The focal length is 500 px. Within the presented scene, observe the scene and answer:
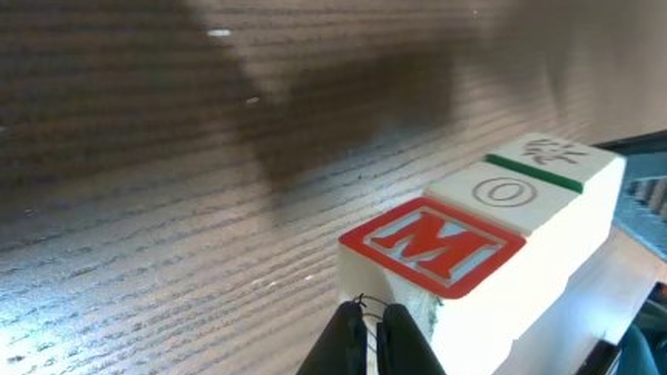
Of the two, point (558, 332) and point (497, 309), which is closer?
point (497, 309)

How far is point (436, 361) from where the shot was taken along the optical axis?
7.1cm

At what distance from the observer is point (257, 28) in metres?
0.11

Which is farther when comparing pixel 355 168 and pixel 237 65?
pixel 355 168

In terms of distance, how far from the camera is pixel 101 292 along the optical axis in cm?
10.7

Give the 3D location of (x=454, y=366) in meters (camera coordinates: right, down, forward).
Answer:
(0.024, 0.035, 0.098)

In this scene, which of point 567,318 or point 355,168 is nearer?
point 355,168

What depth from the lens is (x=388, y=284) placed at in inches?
3.80

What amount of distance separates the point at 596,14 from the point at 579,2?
3.0 centimetres

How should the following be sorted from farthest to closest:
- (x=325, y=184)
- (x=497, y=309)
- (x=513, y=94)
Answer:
(x=513, y=94) > (x=325, y=184) > (x=497, y=309)

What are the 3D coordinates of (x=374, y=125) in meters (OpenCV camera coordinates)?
(0.013, -0.019, 0.154)

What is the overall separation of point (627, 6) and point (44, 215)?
0.34 metres

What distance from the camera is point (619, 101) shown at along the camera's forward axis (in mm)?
346

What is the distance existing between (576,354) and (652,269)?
0.34m

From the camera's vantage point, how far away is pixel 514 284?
0.340ft

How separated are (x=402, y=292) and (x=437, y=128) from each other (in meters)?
0.10

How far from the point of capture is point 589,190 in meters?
0.12

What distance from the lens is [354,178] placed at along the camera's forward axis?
15.4 centimetres

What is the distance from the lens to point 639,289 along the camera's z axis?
661 mm

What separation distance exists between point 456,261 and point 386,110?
0.231 feet

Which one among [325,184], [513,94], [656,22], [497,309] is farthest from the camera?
[656,22]

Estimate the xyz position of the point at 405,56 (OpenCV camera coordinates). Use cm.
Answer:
(2.3, -4.2, 15.5)

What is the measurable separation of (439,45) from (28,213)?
0.13m
